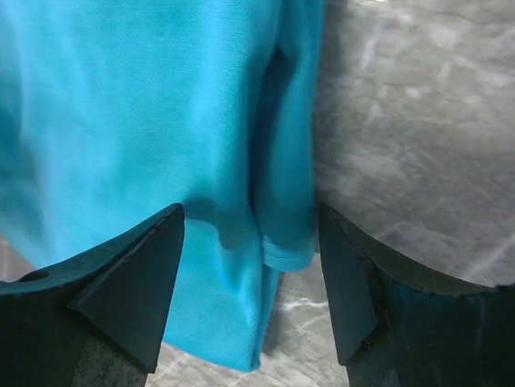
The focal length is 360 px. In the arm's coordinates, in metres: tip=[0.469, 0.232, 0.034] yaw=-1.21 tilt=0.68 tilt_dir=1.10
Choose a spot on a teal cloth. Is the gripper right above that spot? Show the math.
Teal cloth: at (139, 82)
Where the gripper would land: (249, 212)
Error right in the image ~ -0.040 m
Error up in the image ~ 0.053 m
Image right, in the arm's axes = (cos(yaw), sin(yaw)) = (cos(-1.21), sin(-1.21)) = (0.353, -0.936)
Image up, in the arm's axes = (-sin(yaw), cos(yaw)) = (0.936, 0.353)
Move = error right * image right + error up * image up = -0.040 * (0.353, -0.936) + 0.053 * (0.936, 0.353) = (0.035, 0.056) m
New position = tip + move = (0.469, 0.232) + (0.035, 0.056) = (0.504, 0.288) m
Distance to move = sqrt(0.035**2 + 0.056**2) = 0.066 m
Lined up (within 0.02 m)? 0.066 >= 0.02, so no
